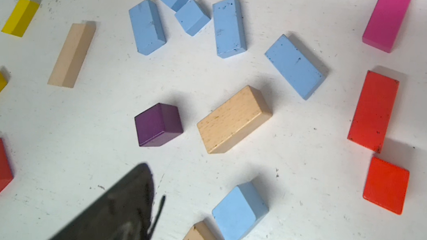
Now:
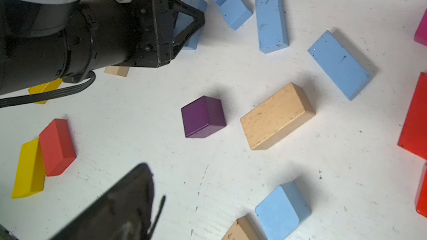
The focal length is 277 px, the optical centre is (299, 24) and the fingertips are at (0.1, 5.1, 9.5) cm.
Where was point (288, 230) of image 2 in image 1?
[245, 229]
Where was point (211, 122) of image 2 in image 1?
[167, 129]
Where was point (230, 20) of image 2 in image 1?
[186, 26]
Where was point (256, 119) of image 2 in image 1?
[213, 123]
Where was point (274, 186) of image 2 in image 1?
[231, 187]
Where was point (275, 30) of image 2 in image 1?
[233, 35]
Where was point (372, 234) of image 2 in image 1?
[325, 224]
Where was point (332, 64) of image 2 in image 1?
[288, 66]
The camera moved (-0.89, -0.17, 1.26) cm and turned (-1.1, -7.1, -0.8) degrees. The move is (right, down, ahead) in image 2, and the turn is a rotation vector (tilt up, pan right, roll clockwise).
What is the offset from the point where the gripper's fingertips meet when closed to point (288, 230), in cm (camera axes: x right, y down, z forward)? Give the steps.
In image 1: (245, 229)
Lens distortion: small
Without the rotation = (245, 229) rotated by (1.1, 7.1, 0.8) degrees = (278, 217)
Shift in y = 217 - 230 = -13 px
Pixels from centre = 217 - 24 = 193 px
Depth = (focal length * move down - pixels from centre * move ahead) / shift = (277 * (-0.17) - 193 * 1.26) / (-13) = (-47.09 - 243.18) / (-13) = -290.27 / (-13) = 22.3 cm
Right of the camera: about -0.9 cm
Down from the camera: about 15.5 cm
Offset = (right, down, depth) - fingertips = (-0.9, 15.5, 22.3) - (0.1, 5.1, 9.5) = (-1.0, 10.4, 12.8) cm
Between the fingers? no
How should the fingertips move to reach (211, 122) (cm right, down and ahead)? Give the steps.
In image 1: (167, 129)
Lens distortion: small
Without the rotation = (167, 129) rotated by (1.1, 7.1, 0.8) degrees = (206, 116)
Shift in y = 116 - 122 = -6 px, too small to triangulate
Depth: about 27.2 cm
Right of the camera: about -8.6 cm
Down from the camera: about 9.0 cm
Offset = (right, down, depth) - fingertips = (-8.6, 9.0, 27.2) - (0.1, 5.1, 9.5) = (-8.7, 3.9, 17.7) cm
Between the fingers? no
